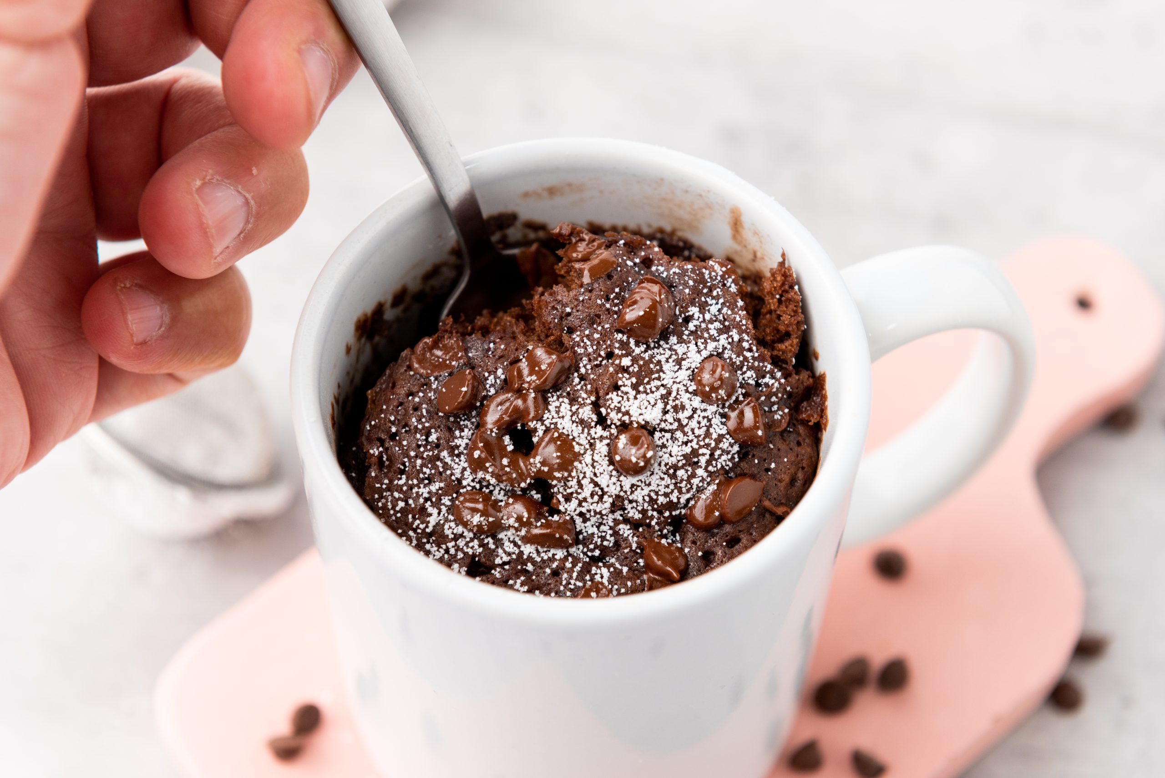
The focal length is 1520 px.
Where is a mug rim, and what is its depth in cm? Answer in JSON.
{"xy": [579, 608], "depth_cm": 19.3}
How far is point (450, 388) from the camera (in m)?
0.22
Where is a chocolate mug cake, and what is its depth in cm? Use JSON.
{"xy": [601, 423], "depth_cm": 21.9}
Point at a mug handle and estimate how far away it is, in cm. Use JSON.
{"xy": [973, 397], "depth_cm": 25.7}
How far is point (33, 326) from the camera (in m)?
0.26
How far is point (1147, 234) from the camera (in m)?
0.38
